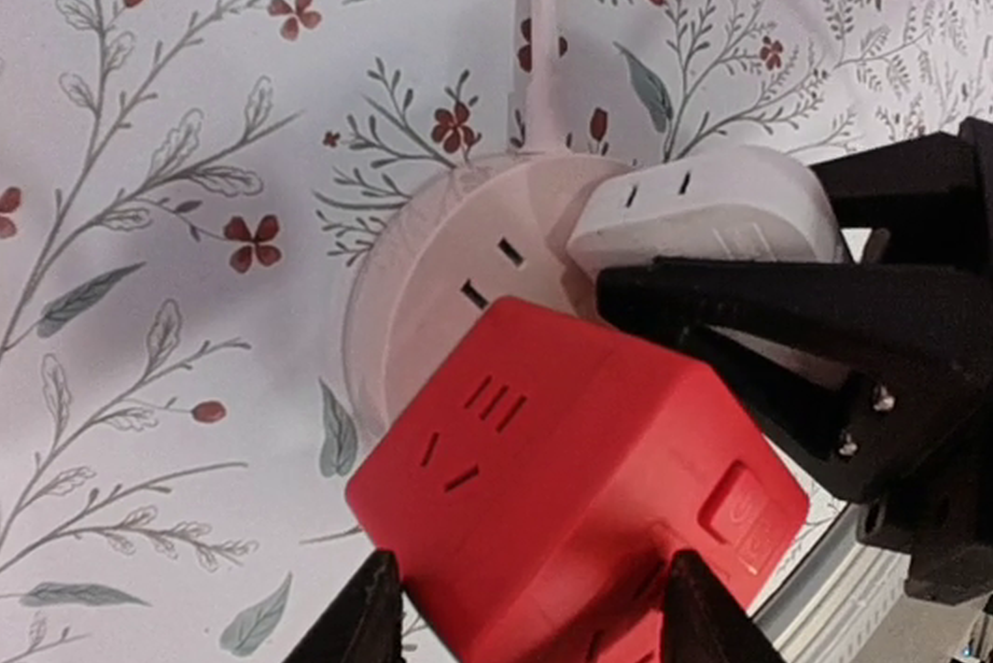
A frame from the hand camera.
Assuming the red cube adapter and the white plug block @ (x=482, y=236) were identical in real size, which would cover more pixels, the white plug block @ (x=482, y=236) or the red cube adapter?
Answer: the red cube adapter
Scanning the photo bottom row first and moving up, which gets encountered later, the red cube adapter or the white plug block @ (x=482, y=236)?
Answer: the white plug block
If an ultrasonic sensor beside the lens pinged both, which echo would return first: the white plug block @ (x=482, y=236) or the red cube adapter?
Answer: the red cube adapter
